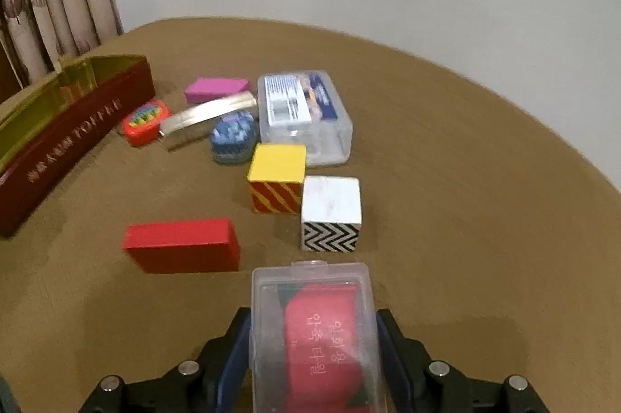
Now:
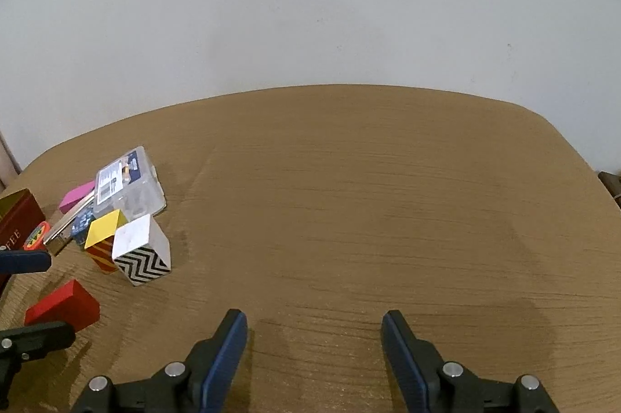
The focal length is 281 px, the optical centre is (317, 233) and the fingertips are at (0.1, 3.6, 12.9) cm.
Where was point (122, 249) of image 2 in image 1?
[320, 213]
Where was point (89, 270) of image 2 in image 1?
[230, 197]
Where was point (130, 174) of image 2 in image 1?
[319, 106]
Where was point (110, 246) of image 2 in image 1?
[291, 195]
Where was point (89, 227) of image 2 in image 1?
[251, 148]
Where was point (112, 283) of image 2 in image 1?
[263, 230]
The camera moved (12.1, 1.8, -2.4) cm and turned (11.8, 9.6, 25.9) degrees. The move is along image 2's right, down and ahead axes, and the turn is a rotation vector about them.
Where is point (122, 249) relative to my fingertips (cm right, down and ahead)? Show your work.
In image 1: (320, 213)
Lens distortion: too large to triangulate
Depth by eye: about 16.3 cm
Right of the camera: about -13.7 cm
Down from the camera: about 1.1 cm
From the fingertips = (right, down, depth) - fingertips = (-13.7, 1.1, 16.3) - (0.1, 3.6, 12.9) = (-13.8, -2.5, 3.4) cm
If I closed now, would that point be between the fingertips? no
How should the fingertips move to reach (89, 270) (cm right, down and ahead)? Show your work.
In image 1: (230, 197)
Lens distortion: too large to triangulate
Depth by eye: about 19.7 cm
Right of the camera: about -21.3 cm
Down from the camera: about 3.4 cm
From the fingertips = (right, down, depth) - fingertips = (-21.3, 3.4, 19.7) - (0.1, 3.6, 12.9) = (-21.4, -0.2, 6.8) cm
If I closed now, would that point be between the fingertips? no
